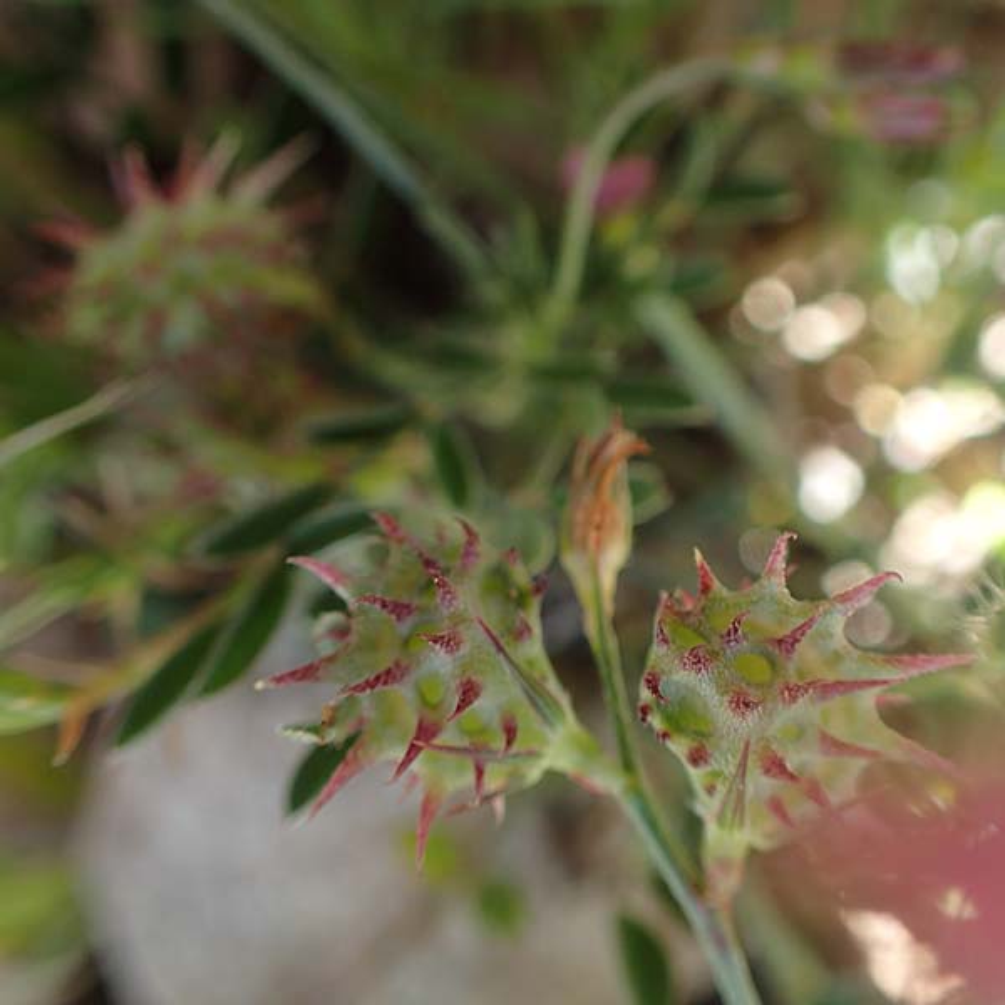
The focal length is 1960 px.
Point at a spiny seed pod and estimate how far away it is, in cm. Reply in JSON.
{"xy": [769, 706], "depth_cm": 6.6}
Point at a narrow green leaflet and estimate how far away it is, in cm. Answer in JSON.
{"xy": [262, 523], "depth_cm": 9.5}
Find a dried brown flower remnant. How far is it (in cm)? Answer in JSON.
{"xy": [600, 513], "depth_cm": 7.7}
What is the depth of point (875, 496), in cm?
12.4
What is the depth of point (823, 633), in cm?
6.6
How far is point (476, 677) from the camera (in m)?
0.068
